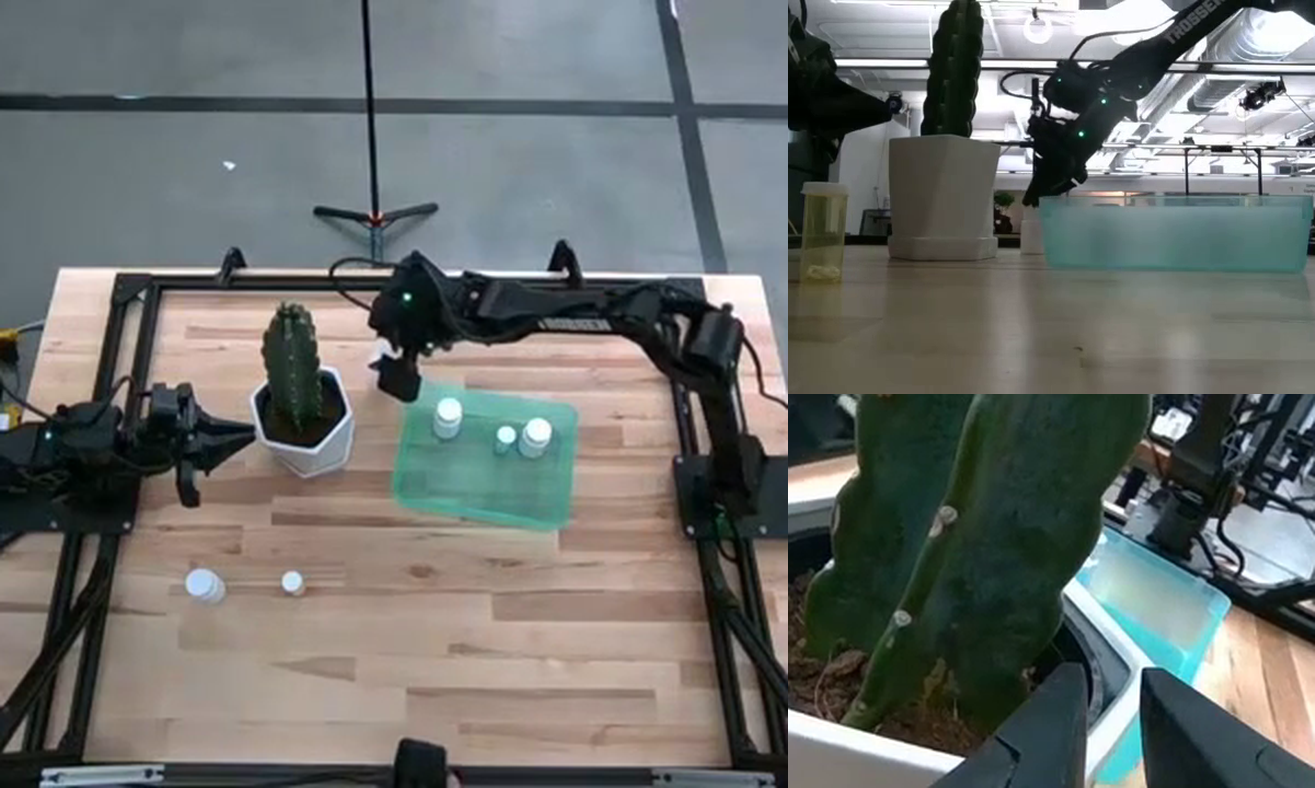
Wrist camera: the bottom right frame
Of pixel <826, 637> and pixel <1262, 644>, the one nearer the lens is pixel <826, 637>.
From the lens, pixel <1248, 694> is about 54.1 cm away.
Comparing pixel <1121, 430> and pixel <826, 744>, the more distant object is pixel <1121, 430>.
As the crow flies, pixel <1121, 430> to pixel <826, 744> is 9.8 cm.
